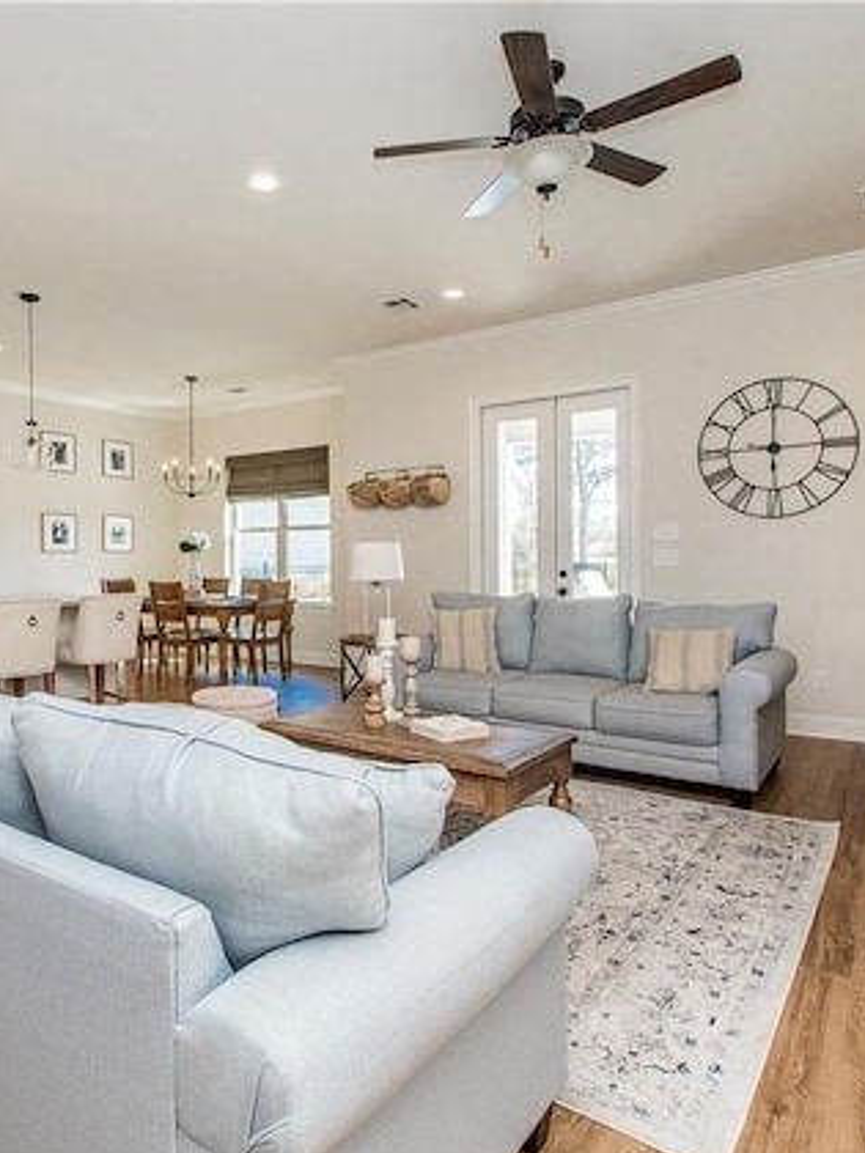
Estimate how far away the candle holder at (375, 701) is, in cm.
324.6
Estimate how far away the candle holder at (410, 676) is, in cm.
335.5
